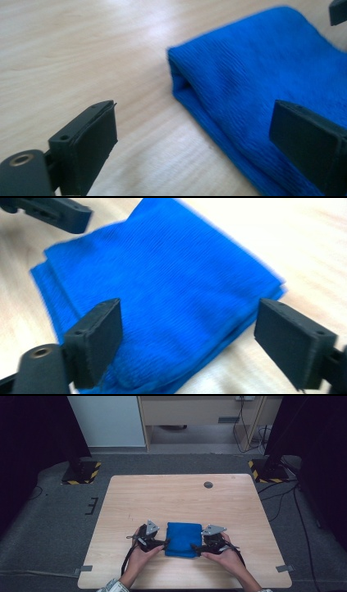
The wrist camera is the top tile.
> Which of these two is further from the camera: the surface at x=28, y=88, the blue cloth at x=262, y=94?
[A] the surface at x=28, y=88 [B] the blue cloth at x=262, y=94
[A] the surface at x=28, y=88
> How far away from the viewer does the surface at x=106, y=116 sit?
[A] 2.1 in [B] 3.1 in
[B] 3.1 in
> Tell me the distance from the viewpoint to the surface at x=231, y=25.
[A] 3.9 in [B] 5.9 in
[B] 5.9 in
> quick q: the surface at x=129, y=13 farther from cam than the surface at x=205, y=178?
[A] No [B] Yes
[B] Yes
